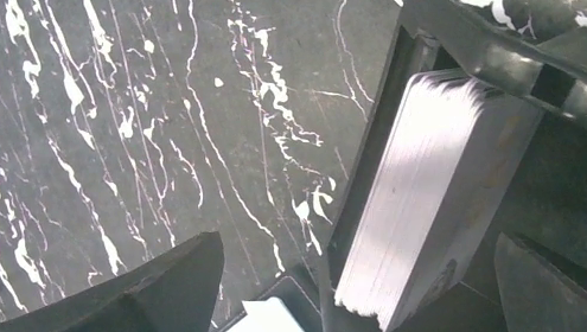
- Range to point [183, 63] in centimetres?
- 26.7 cm
- Can you tell how far point [390, 202] is from the camera in centimetres?
- 15.1 cm
- Depth estimate for point [365, 1], please. (in centimetres)
- 19.7 cm
- Not the pixel distance, the real one: how far is point [166, 20] from point [192, 160] in centimetres?
- 7.2 cm
